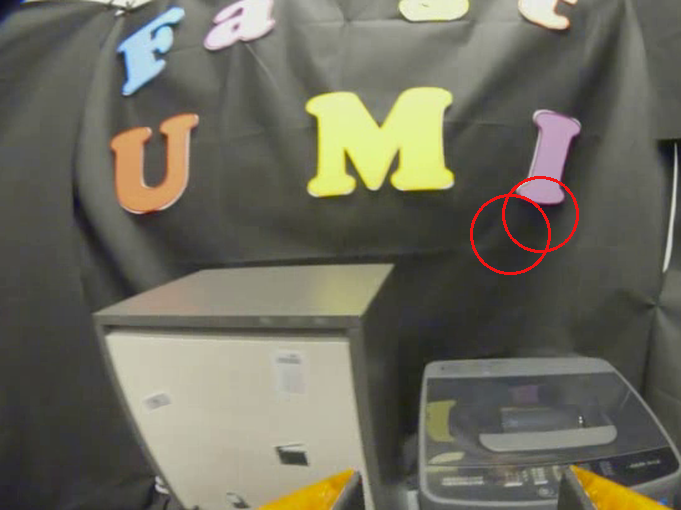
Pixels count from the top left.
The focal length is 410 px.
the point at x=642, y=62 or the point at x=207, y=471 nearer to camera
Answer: the point at x=207, y=471
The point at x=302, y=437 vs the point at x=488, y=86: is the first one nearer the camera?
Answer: yep
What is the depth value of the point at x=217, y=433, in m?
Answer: around 0.482 meters
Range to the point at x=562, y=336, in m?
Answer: around 1.000 meters
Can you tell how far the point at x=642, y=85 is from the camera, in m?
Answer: around 0.838 meters
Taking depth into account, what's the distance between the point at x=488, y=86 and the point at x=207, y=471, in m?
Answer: around 1.113 meters
